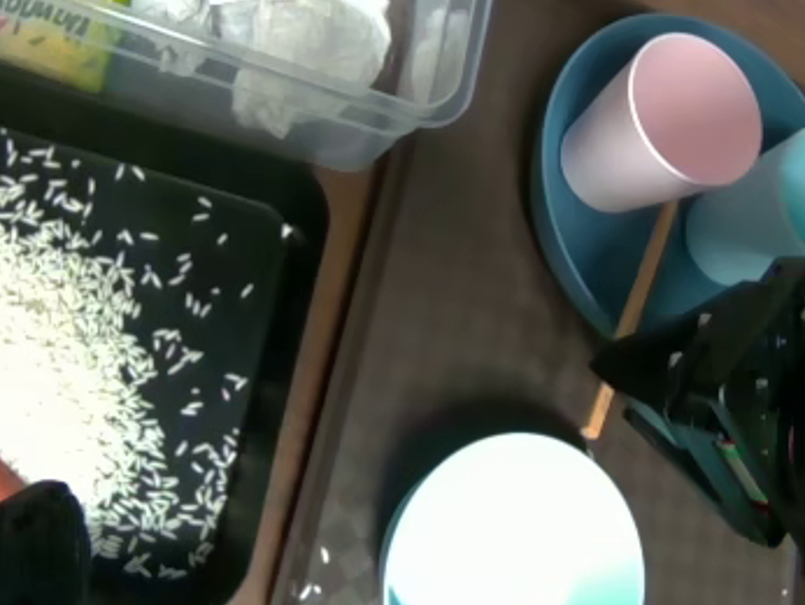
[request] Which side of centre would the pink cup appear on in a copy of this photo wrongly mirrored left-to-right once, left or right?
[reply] Left.
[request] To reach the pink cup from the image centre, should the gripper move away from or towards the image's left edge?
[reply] Away from.
